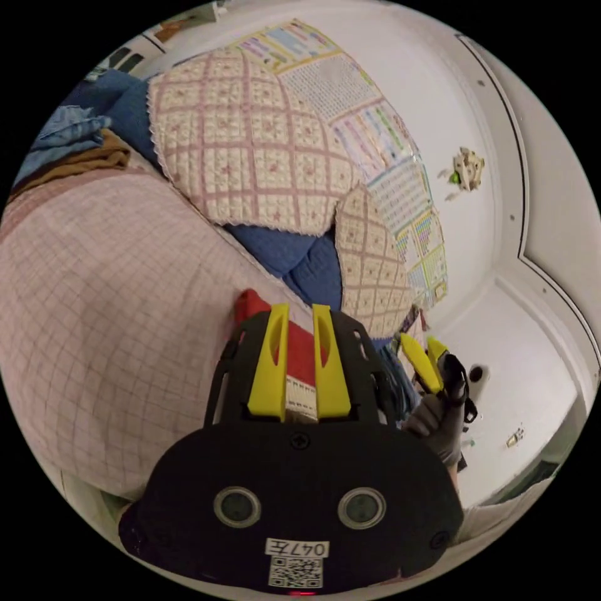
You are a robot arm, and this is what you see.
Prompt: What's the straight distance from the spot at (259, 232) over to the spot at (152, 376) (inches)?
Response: 22.9 in.

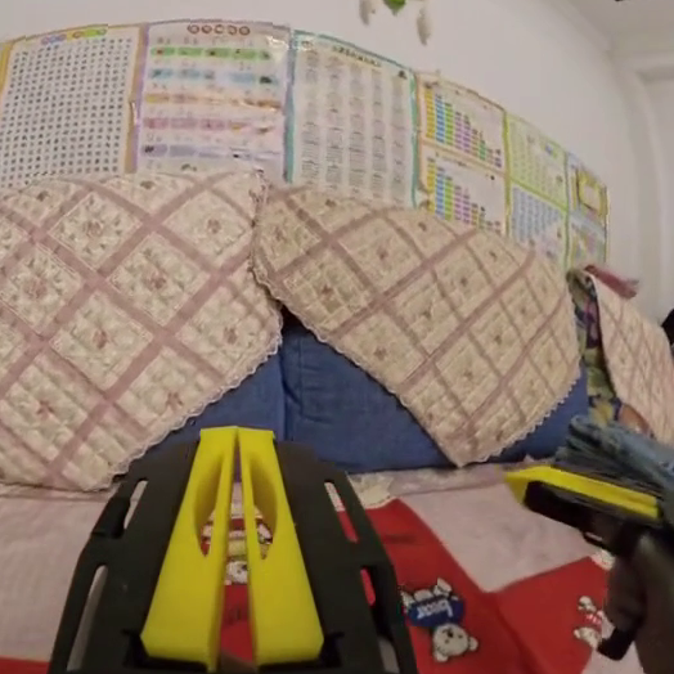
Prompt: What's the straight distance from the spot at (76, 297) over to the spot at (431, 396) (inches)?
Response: 31.1 in.

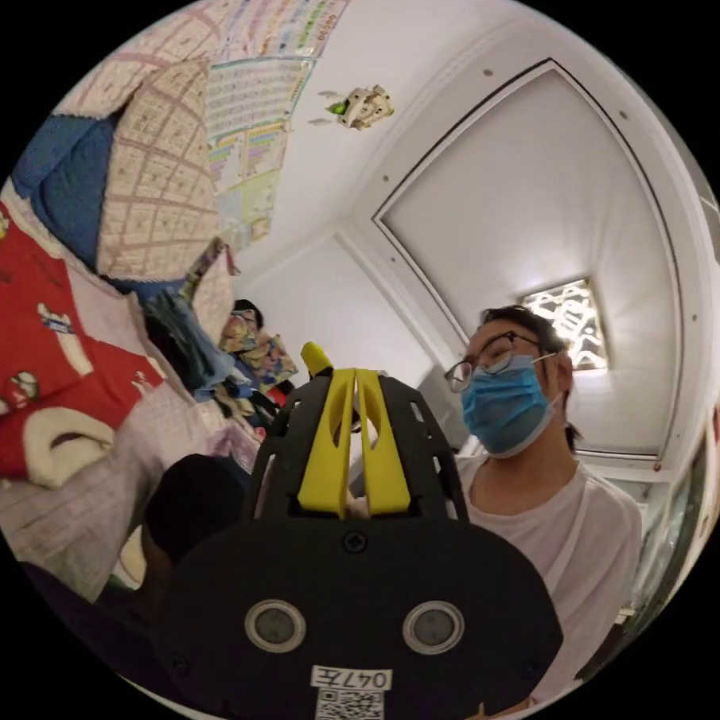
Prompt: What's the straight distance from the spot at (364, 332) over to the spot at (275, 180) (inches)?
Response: 88.5 in.

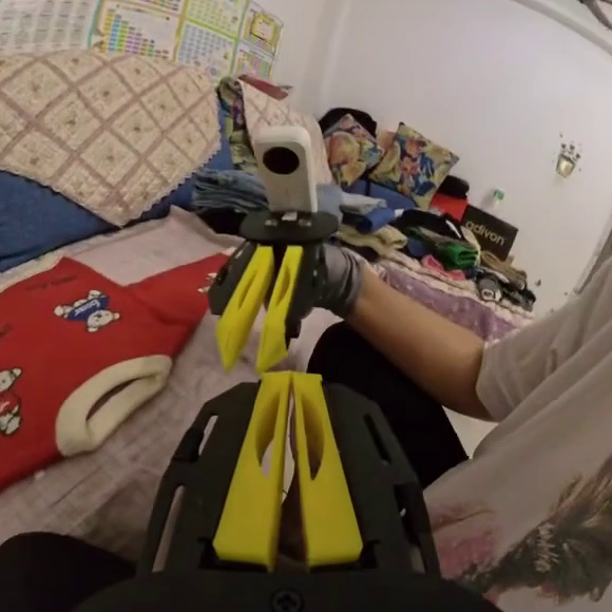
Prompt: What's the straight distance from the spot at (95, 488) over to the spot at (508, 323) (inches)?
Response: 60.8 in.

